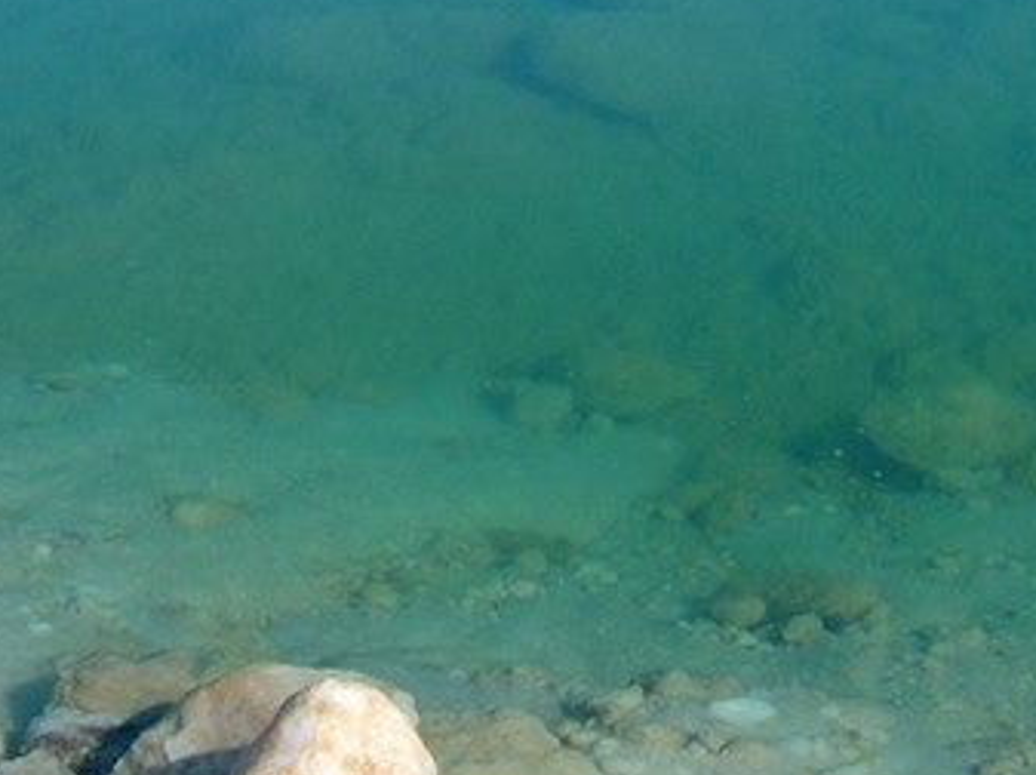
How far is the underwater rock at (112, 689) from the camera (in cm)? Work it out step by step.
Endpoints: (51, 691), (194, 683)
Physical span ≈ 35.8 cm
Span in pixels = √((194 - 51)² + (691 - 683)²) = 143 px
Focal length ≈ 2000 px
Distance = focal length · physical span / span in pixels = 2000 · 35.8 / 143 = 500.7 cm
